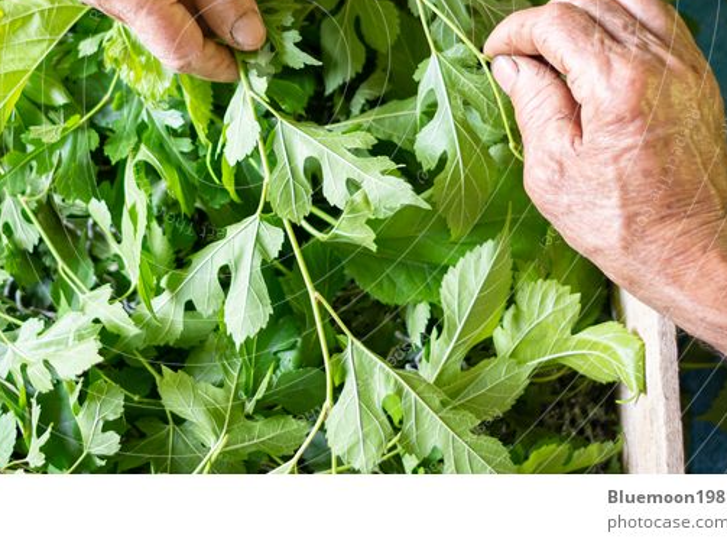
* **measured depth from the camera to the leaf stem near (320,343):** 86.7 cm
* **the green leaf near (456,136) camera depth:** 83.7 cm
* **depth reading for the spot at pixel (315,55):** 89.3 cm
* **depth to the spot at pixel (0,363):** 86.5 cm
